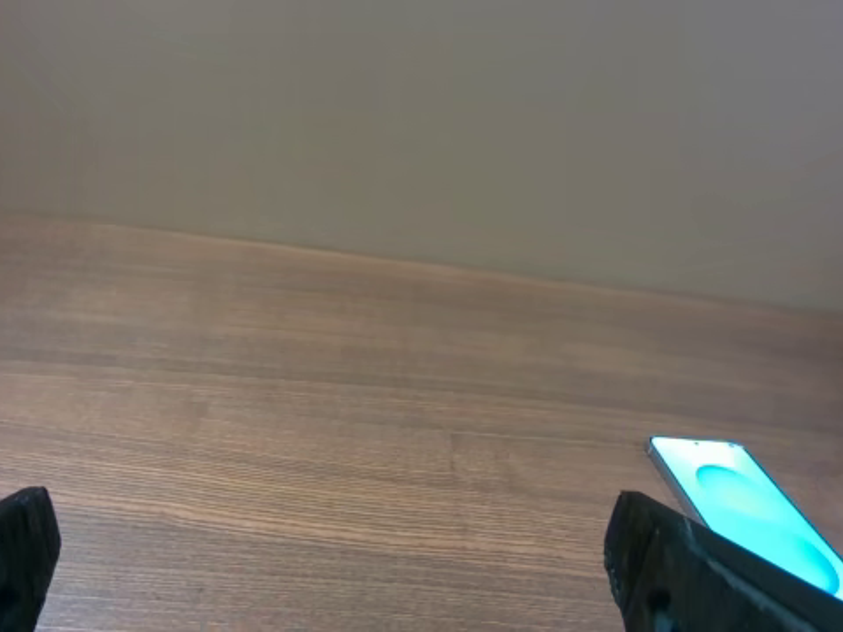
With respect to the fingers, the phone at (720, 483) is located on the right.
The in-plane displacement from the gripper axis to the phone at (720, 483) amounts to 24.0cm to the right and 17.9cm down.
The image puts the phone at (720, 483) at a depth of 35.7cm.
